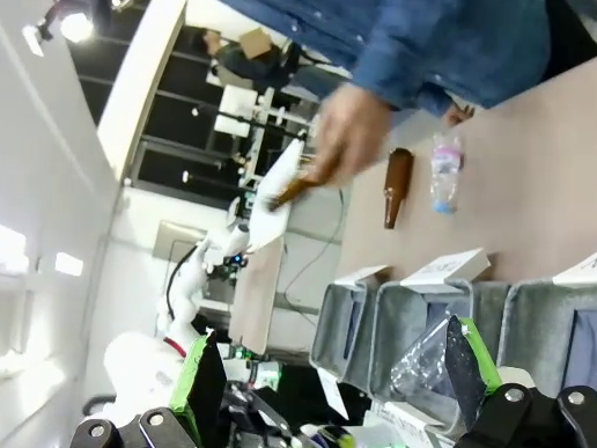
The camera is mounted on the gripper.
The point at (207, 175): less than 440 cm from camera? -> no
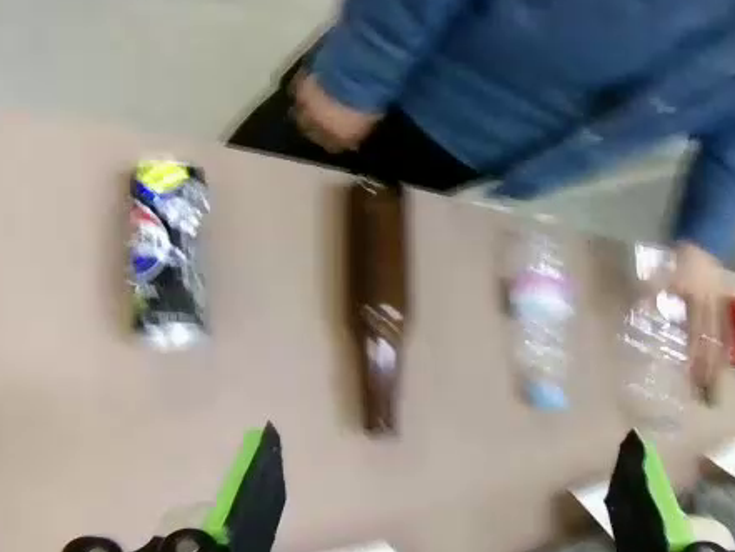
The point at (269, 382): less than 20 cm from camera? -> no
